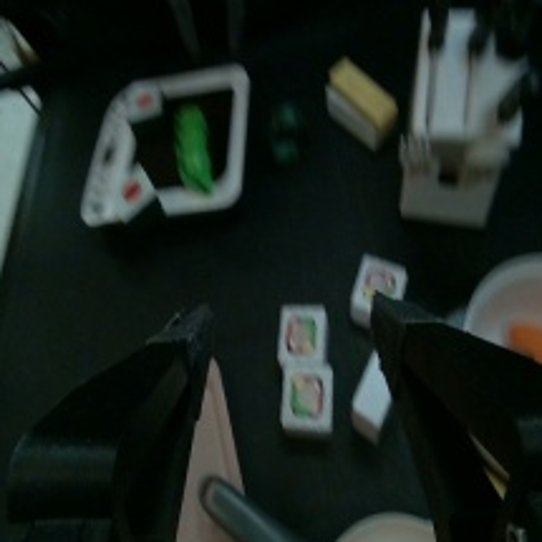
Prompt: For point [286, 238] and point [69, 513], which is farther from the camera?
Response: Point [286, 238].

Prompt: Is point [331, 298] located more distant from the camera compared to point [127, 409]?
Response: Yes.

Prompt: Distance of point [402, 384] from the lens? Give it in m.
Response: 0.124 m.

